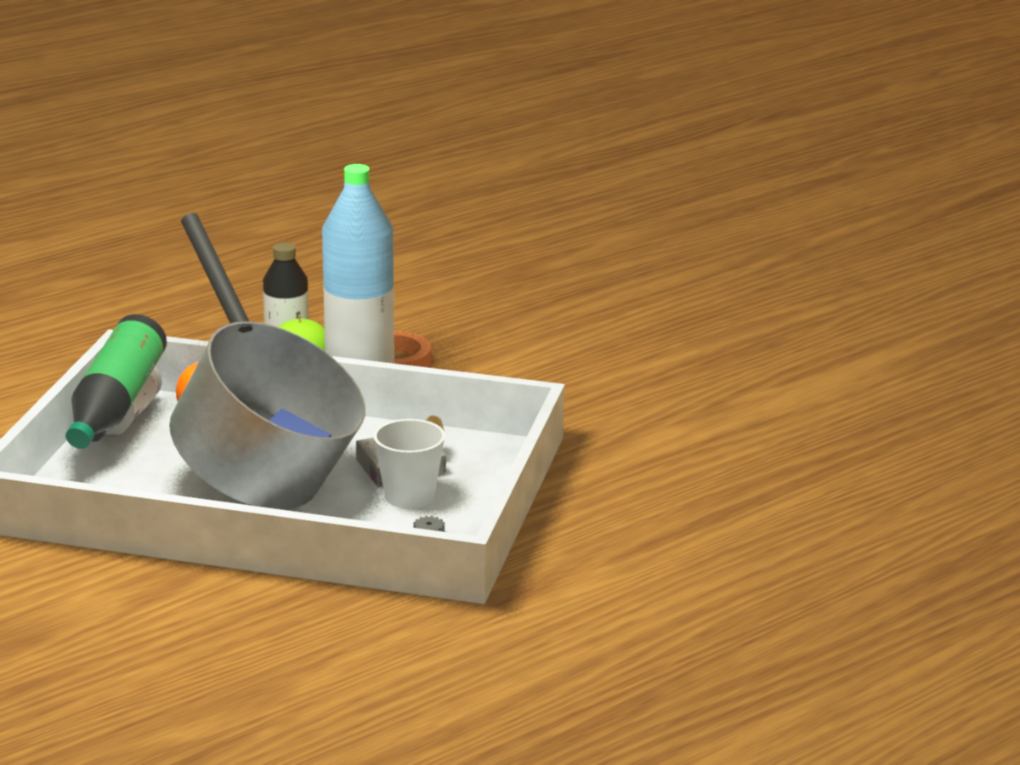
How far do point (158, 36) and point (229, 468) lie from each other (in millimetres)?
1926

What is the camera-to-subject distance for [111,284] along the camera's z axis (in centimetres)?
305.8

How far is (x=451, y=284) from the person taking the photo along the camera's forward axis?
307.8 centimetres

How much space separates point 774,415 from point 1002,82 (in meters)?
1.494

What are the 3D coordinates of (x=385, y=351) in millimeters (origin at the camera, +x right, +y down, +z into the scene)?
(-157, -39, 2693)

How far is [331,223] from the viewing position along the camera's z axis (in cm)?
262.5

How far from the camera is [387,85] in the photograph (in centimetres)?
388.8

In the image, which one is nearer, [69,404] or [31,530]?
[31,530]

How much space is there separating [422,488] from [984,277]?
1.076 m

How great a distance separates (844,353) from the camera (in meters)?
2.890

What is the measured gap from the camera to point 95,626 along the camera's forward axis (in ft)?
7.383

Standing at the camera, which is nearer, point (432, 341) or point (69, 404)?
point (69, 404)

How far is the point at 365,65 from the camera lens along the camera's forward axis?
3990 millimetres

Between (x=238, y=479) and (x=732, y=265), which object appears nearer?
(x=238, y=479)

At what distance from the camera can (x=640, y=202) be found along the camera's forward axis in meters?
3.381

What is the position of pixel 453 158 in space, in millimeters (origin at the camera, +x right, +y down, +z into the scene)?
(-94, -373, 3549)

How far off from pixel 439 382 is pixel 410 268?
0.515 metres

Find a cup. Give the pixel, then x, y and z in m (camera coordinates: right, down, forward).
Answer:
(409, 461), at (-0.115, 0.090, 2.442)
